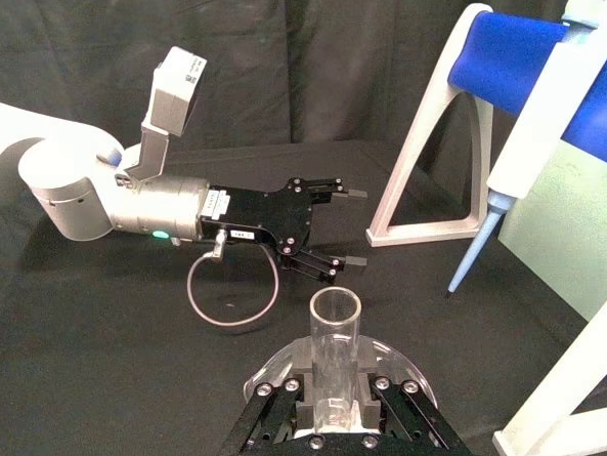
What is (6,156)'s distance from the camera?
350 millimetres

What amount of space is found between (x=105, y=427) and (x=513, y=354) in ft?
1.188

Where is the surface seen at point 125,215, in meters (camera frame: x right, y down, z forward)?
(-0.153, -0.011, 0.345)

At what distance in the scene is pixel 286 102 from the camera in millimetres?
755

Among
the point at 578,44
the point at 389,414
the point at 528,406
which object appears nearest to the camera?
the point at 389,414

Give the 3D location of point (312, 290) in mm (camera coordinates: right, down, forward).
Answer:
(10, 69, 445)

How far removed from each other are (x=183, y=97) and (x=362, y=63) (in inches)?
22.57

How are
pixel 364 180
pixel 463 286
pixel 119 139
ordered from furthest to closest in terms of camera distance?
1. pixel 119 139
2. pixel 364 180
3. pixel 463 286

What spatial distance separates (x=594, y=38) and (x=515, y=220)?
2.440 feet

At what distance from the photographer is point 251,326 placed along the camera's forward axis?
40.0 centimetres

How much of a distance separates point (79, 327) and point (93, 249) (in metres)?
0.133

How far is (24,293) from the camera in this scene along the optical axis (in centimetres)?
42.9

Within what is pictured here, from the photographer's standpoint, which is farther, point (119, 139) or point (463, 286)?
point (119, 139)

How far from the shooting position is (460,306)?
435mm

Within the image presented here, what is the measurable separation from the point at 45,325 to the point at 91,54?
18.45 inches

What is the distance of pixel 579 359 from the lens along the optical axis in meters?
0.247

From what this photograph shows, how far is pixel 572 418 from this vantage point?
31.4 cm

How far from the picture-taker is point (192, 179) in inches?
14.26

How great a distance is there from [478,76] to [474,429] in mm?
309

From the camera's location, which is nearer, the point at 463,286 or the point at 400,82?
the point at 463,286

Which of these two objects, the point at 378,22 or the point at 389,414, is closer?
the point at 389,414

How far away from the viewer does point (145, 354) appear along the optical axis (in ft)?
1.214

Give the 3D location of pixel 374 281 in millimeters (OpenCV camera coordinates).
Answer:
(82, 61, 467)
